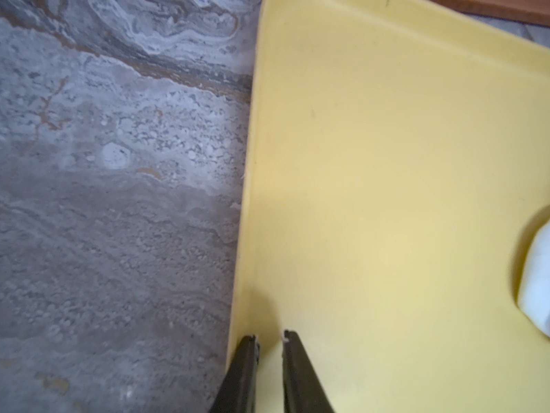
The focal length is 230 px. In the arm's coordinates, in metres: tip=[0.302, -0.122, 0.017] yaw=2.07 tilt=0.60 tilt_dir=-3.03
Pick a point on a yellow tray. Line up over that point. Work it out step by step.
Yellow tray: pixel (425, 126)
Spot straight below the gripper: (268, 339)
Error right in the picture ≈ 0.088 m
Error up in the picture ≈ 0.094 m
Picture right, in the arm's axes = (cos(yaw), sin(yaw)) = (cos(2.07), sin(2.07)) = (-0.479, 0.878)
Picture up, in the arm's axes = (-sin(yaw), cos(yaw)) = (-0.878, -0.479)
Move = error right · picture right + error up · picture up = 0.088 · (-0.479, 0.878) + 0.094 · (-0.878, -0.479) = (-0.125, 0.032) m
Target = tip + move = (0.302, -0.122) + (-0.125, 0.032) = (0.177, -0.090) m
Distance to move = √((-0.125)² + 0.032²) = 0.129 m
Lined up already (within 0.02 m)? 0.129 ≥ 0.02, so no
